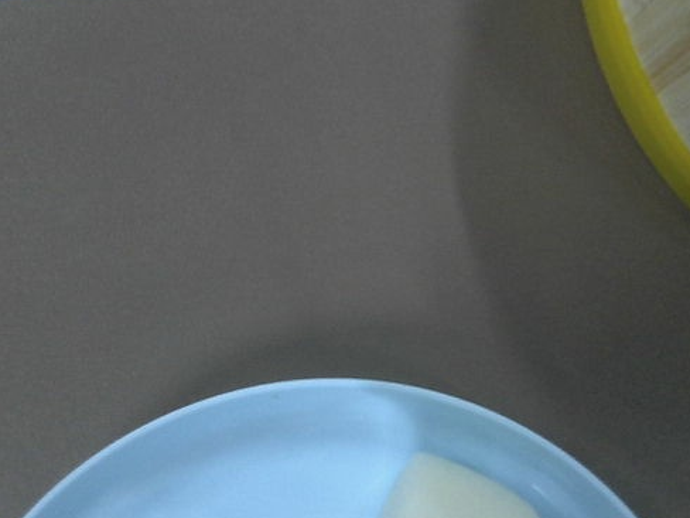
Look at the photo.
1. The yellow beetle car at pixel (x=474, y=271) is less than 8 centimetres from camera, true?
I don't see any yellow beetle car in this image.
2. From the camera's point of view, is the spot at pixel (x=627, y=442) more than 9 centimetres away?
yes
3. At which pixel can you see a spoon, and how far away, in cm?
I don't see a spoon.
